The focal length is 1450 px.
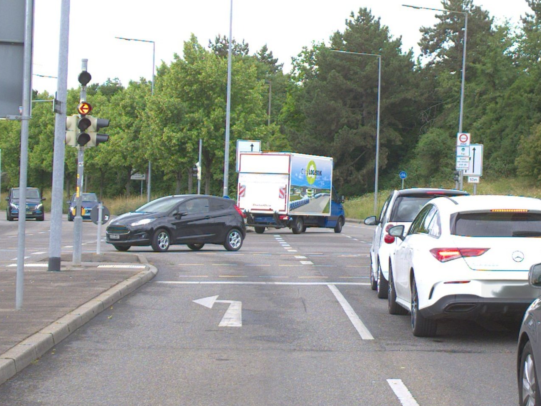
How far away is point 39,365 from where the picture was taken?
11956 millimetres

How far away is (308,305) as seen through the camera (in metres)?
18.8

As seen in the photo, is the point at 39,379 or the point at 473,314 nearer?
the point at 39,379

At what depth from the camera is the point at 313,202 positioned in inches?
2355

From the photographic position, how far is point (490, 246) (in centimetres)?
1386

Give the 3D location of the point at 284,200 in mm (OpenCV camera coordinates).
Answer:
(563, -103, 58693)

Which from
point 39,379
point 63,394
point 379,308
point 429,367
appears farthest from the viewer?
point 379,308

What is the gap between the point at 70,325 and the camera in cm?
1434

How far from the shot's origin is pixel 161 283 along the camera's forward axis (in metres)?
22.9

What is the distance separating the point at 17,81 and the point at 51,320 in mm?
2805

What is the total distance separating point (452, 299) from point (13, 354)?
4332 mm

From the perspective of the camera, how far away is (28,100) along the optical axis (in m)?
15.9

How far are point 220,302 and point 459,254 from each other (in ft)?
18.8

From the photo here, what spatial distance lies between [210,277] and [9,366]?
1363cm

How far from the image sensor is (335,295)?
20.6 metres

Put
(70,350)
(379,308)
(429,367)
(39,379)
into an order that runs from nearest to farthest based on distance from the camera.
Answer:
(39,379) < (429,367) < (70,350) < (379,308)

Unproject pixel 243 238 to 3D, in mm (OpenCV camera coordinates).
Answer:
(-701, 901, 37596)

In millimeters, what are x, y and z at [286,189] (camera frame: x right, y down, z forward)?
(625, -554, 58190)

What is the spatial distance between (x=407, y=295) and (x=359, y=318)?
0.64 metres

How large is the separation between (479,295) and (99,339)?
371cm

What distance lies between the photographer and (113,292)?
18868 mm

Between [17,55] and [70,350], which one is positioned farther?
[17,55]

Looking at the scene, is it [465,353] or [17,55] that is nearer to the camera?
[465,353]
